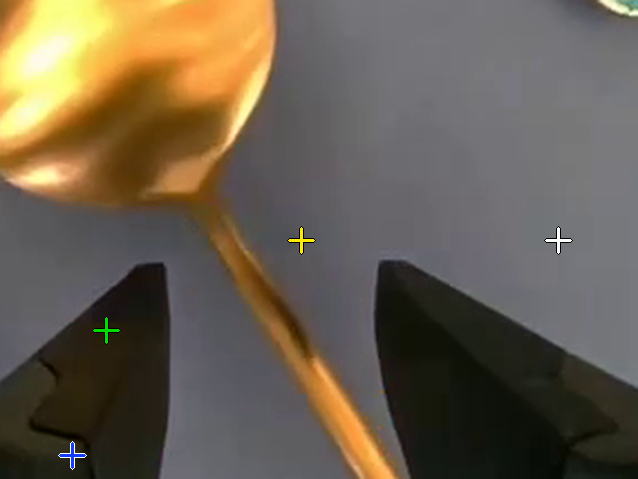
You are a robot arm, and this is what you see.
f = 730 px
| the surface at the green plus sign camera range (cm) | 8 |
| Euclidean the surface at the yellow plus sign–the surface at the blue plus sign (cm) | 7 |
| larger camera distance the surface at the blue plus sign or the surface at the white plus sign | surface at the white plus sign |
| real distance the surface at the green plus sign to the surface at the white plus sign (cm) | 8 |
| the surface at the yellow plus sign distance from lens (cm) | 12 |
